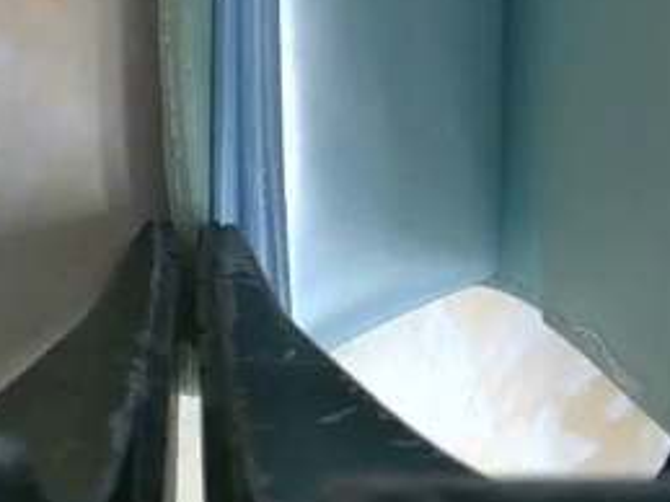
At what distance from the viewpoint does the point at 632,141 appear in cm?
15.5

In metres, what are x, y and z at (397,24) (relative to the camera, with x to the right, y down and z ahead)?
(0.009, -0.034, 0.169)

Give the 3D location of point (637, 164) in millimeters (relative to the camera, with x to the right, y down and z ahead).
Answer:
(40, -12, 155)

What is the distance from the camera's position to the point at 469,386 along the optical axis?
22.6 centimetres

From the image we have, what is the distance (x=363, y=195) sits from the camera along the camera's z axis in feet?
0.561

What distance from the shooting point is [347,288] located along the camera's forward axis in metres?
0.173

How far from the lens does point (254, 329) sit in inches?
4.13

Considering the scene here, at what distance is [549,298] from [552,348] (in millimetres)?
74

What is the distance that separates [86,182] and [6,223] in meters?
0.013

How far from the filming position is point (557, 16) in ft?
0.556

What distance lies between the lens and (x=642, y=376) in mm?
160

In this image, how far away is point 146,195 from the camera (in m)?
0.151

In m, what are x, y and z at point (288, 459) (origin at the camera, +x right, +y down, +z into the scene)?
(-0.003, 0.014, 0.077)

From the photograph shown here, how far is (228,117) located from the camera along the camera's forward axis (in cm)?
14.8

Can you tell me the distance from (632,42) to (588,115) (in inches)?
0.57

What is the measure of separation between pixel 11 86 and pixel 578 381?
0.170 m

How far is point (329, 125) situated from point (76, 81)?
4.1 cm
